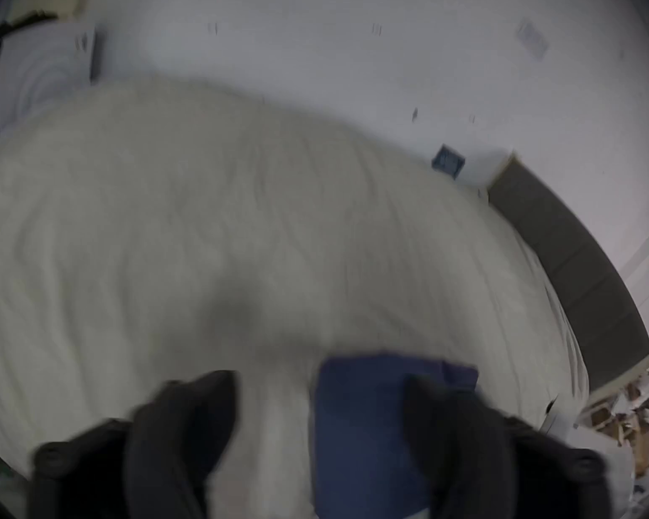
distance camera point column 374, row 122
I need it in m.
The depth is 0.961 m.

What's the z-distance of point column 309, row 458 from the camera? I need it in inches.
Its depth is about 5.9 in.

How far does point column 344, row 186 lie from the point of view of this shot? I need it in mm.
It's 439 mm away.

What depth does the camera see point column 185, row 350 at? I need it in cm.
Depth: 16.5 cm.

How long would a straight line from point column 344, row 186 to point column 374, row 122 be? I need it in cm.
About 73.5 cm apart.

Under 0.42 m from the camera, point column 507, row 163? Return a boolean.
false

